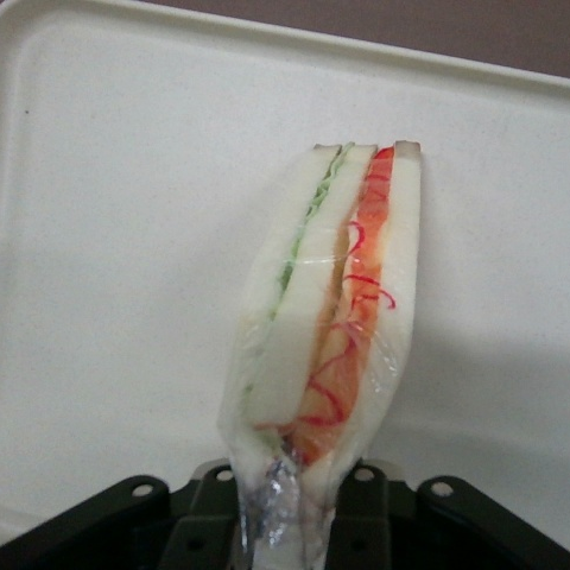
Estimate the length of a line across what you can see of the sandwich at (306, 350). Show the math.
Actual size: about 5.0 cm
Endpoints: (236, 338), (404, 368)
Size in the image = sqrt((404 - 236)^2 + (368 - 338)^2) = 171 px
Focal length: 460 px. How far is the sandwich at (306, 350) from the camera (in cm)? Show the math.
Distance from the camera = focal length * actual size / size in the image = 460 * 5.0 / 171 = 13.5 cm
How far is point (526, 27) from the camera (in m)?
0.20
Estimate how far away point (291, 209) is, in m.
0.17
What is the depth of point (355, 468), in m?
0.12
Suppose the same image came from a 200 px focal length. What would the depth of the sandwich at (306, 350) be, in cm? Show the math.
Distance from the camera = focal length * actual size / size in the image = 200 * 5.0 / 171 = 5.8 cm
